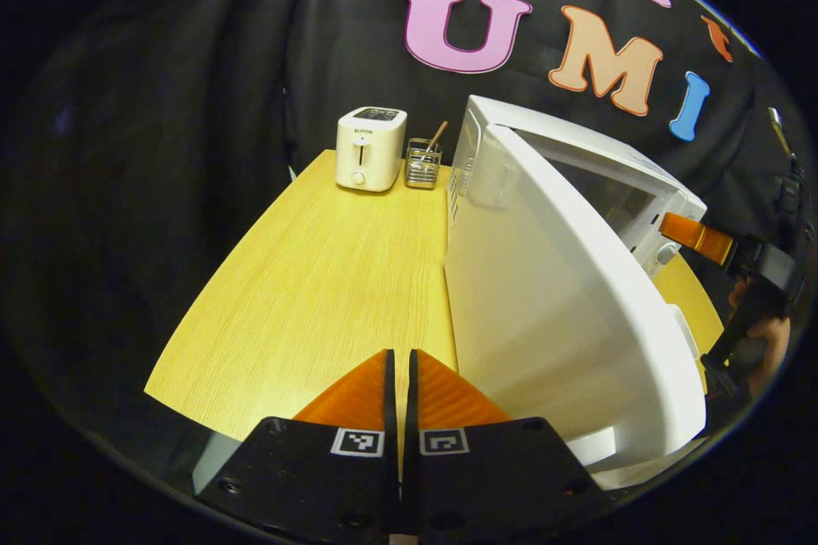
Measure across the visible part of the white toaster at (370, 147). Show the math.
Real span ~ 13.1 cm
Opposite edges: (336, 144), (401, 151)
Span in the image = sqrt((401 - 336)**2 + (151 - 144)**2) = 65 px
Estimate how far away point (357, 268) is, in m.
0.401
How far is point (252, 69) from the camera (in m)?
0.488
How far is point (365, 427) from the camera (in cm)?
7.3
